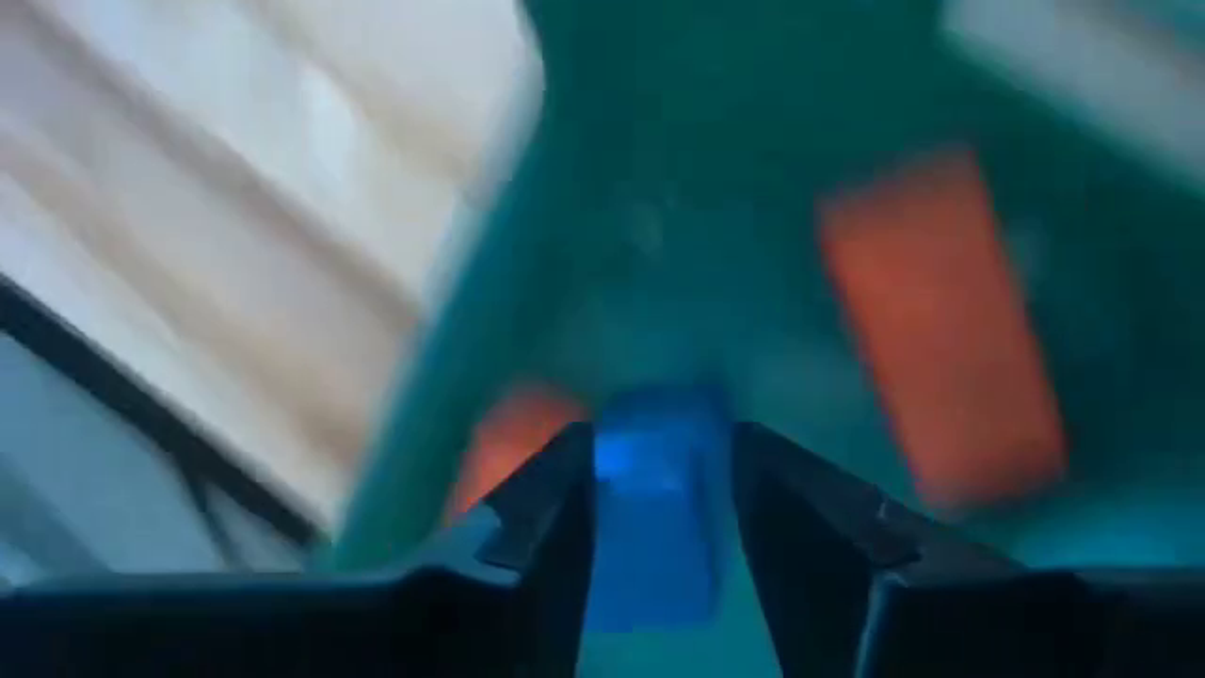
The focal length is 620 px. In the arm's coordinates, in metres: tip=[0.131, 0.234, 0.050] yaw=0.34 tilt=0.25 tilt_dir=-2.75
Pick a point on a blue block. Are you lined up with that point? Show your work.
Blue block: pixel (652, 494)
Spot straight below the gripper: (711, 334)
Error right in the picture ≈ -0.004 m
Error up in the picture ≈ -0.010 m
Picture right, in the arm's axes = (cos(yaw), sin(yaw)) = (cos(0.34), sin(0.34)) = (0.943, 0.333)
Picture up, in the arm's axes = (-sin(yaw), cos(yaw)) = (-0.333, 0.943)
Move = error right × picture right + error up × picture up = -0.004 × (0.943, 0.333) + (-0.010) × (-0.333, 0.943) = (0.000, -0.011) m
Target = tip + move = (0.131, 0.234) + (0.000, -0.011) = (0.131, 0.223) m
Distance to move = √(0.000² + (-0.011)²) = 0.011 m
Lined up (within 0.02 m)? 0.011 < 0.02, so yes
